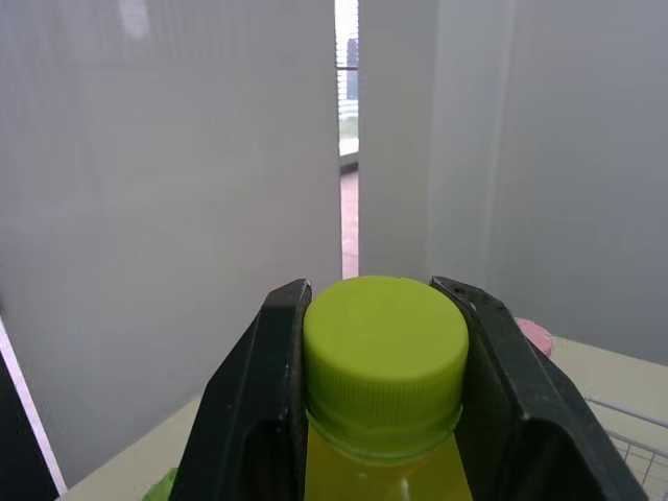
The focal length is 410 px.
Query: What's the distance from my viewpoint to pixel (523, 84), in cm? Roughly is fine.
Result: Close to 82 cm.
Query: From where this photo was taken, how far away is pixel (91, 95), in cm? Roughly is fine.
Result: Depth: 50 cm.
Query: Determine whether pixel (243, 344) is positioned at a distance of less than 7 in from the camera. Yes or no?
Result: yes
